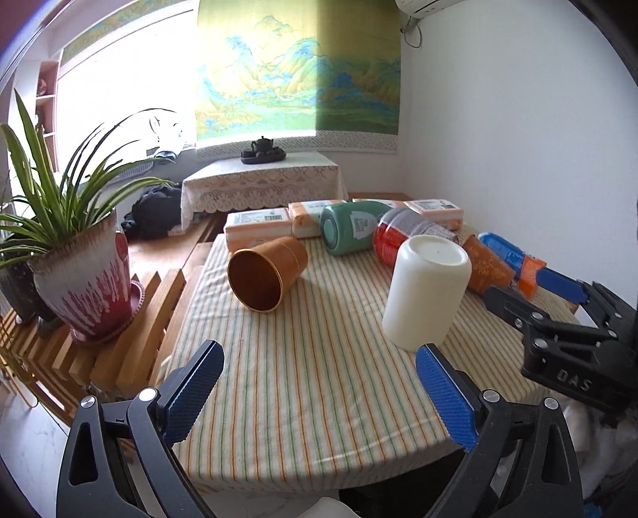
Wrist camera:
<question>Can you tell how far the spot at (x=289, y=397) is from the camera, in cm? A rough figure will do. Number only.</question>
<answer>18</answer>
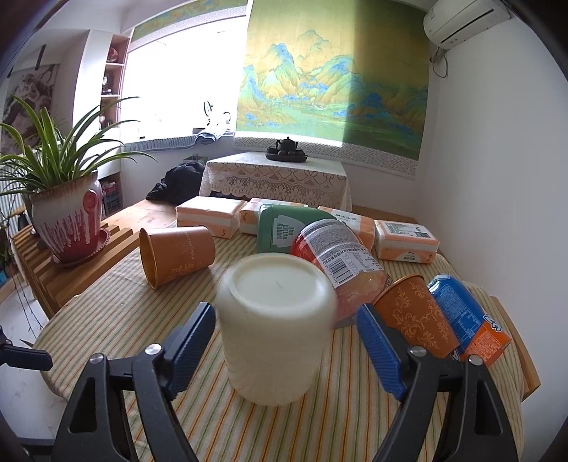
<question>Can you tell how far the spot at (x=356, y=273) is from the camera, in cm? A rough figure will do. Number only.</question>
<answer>18</answer>
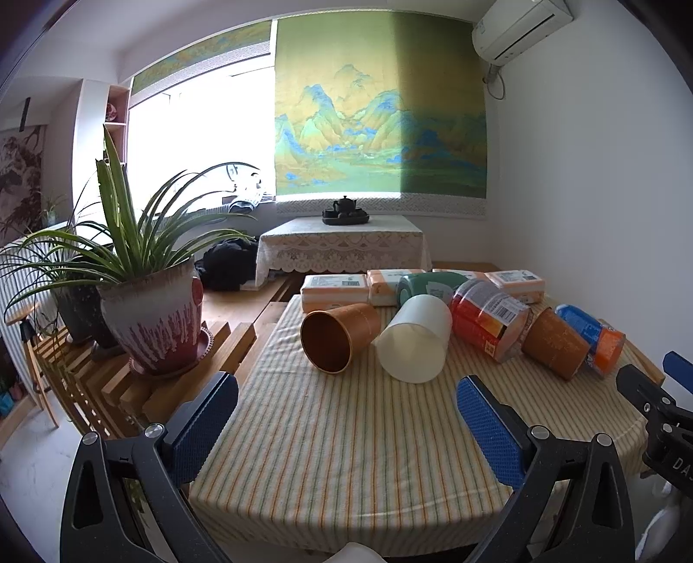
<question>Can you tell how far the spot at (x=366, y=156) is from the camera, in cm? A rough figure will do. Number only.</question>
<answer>158</answer>
